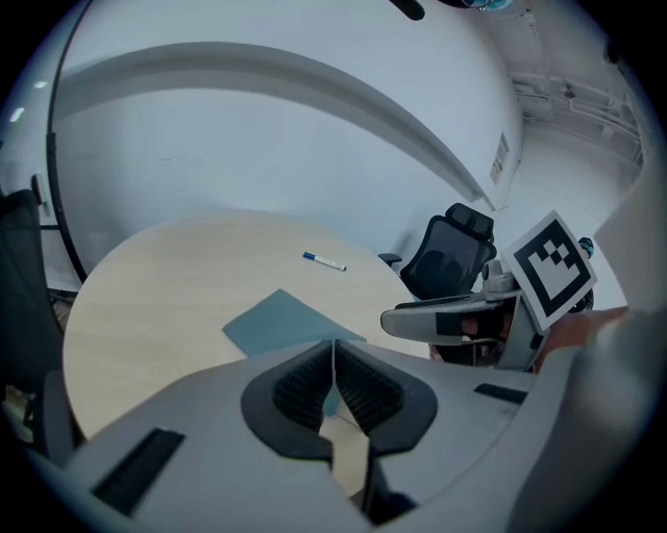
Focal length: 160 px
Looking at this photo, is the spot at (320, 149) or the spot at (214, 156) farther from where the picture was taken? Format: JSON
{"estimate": "spot at (320, 149)"}
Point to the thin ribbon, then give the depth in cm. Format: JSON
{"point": null, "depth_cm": null}
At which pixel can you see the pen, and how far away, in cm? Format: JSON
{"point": [324, 261], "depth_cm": 51.6}
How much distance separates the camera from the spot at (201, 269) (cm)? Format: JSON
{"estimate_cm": 33.8}
